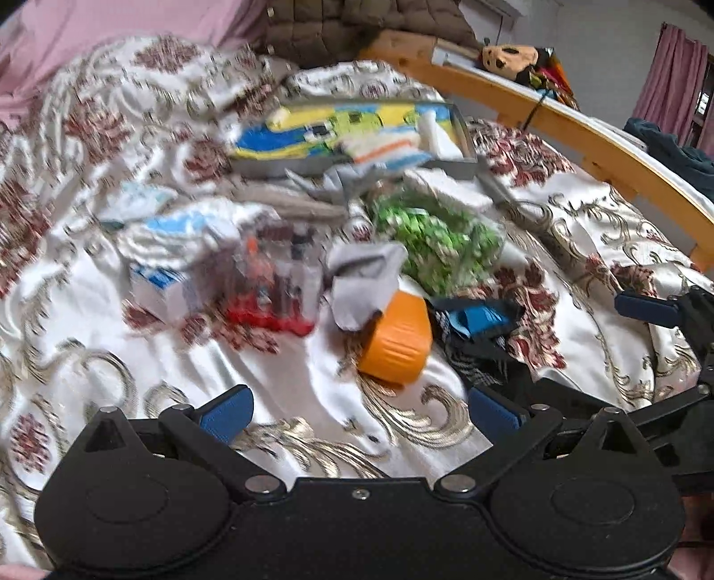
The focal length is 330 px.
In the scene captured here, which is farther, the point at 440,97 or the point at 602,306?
the point at 440,97

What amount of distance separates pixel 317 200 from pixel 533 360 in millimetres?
252

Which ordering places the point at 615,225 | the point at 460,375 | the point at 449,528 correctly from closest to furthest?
the point at 449,528, the point at 460,375, the point at 615,225

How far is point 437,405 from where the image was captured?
231mm

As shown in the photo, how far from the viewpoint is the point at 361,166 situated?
31.0cm

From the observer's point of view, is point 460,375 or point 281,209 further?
point 281,209

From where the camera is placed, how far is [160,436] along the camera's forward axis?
79 millimetres

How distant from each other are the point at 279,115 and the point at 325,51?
0.370 m

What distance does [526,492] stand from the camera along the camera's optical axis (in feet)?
0.172

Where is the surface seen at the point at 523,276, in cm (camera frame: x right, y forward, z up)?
(17.7, 33.5, 3.5)

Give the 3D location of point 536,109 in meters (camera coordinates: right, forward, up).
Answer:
(0.321, 0.475, 0.366)

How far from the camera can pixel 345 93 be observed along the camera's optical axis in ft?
2.134

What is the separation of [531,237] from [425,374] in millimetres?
272

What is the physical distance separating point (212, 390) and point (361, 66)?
784 millimetres

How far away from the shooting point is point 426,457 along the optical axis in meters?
0.199

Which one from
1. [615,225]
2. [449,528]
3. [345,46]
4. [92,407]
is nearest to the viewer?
[449,528]

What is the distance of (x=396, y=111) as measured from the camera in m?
0.555

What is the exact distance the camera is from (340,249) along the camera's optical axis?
0.279 metres

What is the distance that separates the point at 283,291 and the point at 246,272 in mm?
31

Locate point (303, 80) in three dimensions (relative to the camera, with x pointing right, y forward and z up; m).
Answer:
(-0.152, 0.703, 0.585)

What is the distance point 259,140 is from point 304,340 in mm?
409

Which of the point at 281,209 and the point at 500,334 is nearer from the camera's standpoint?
the point at 500,334

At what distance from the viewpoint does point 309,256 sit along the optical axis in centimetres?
24.2
